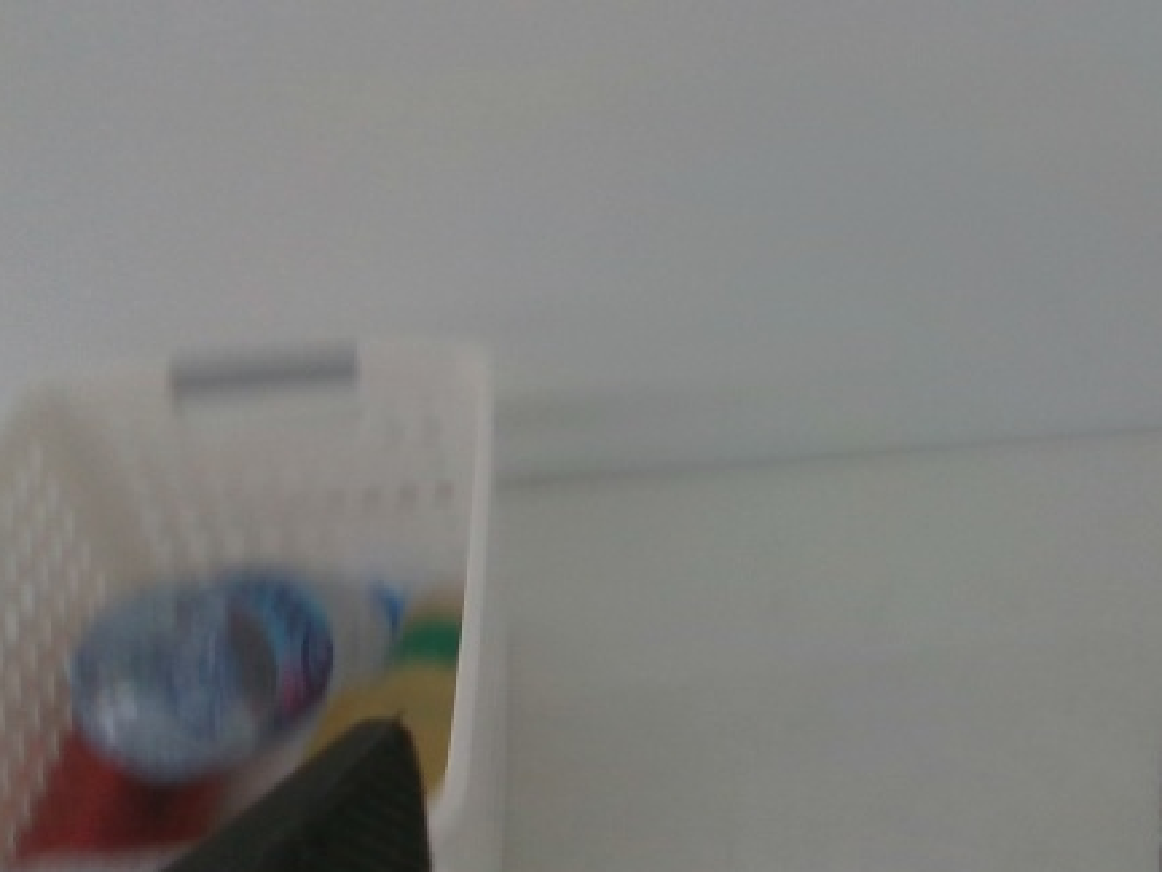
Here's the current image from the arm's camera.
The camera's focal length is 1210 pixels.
The Euclidean distance from the basket at (301, 457) to the bottle at (210, 658) measures 4.3 inches.
The bottle at (210, 658) is roughly 2.6 inches across.
